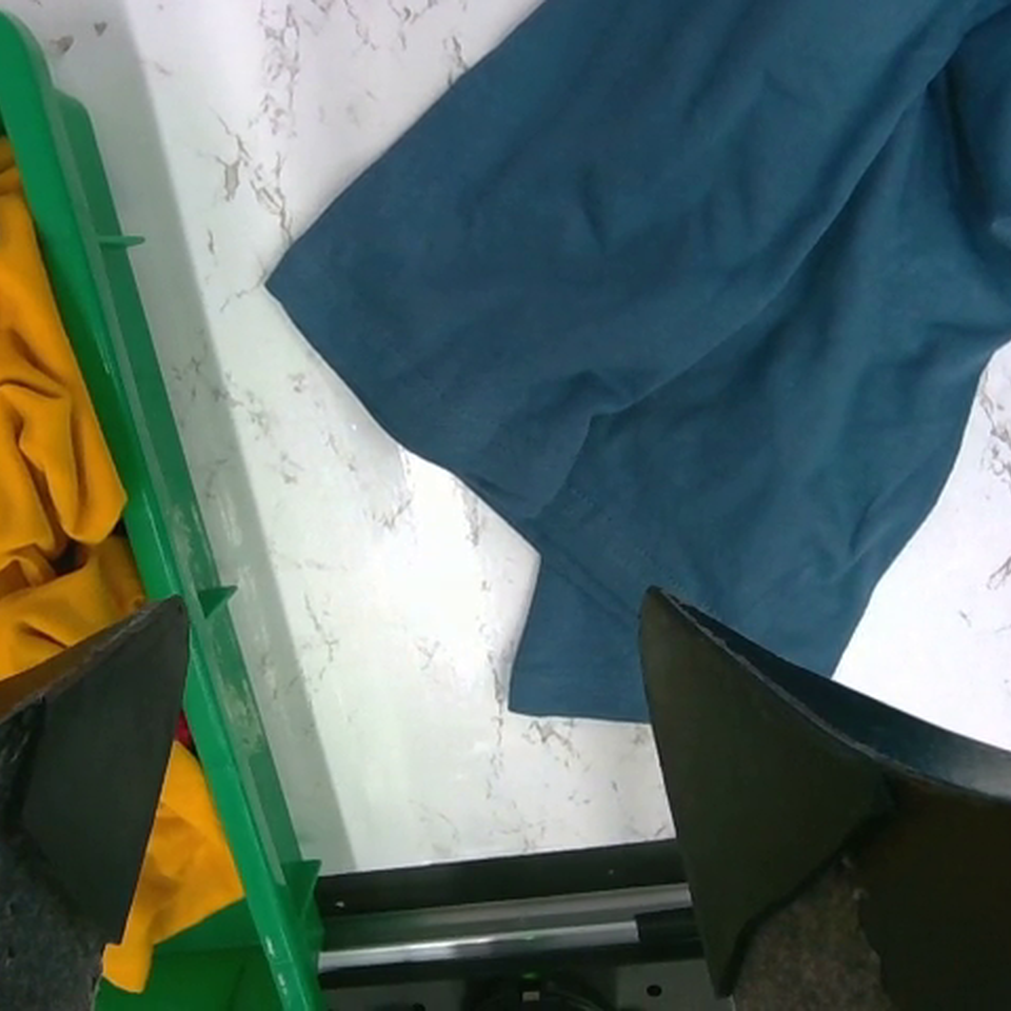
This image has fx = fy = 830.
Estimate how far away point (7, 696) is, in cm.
9.6
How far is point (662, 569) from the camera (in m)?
0.290
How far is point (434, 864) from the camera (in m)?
0.345
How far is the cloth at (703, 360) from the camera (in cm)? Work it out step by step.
True size ~ 21.1 cm
Edges: (327, 360), (986, 360)
Size in pixels = 986 - 327 = 659 px
Distance from the camera = focal length * true size / size in pixels = 830 * 21.1 / 659 = 26.6 cm
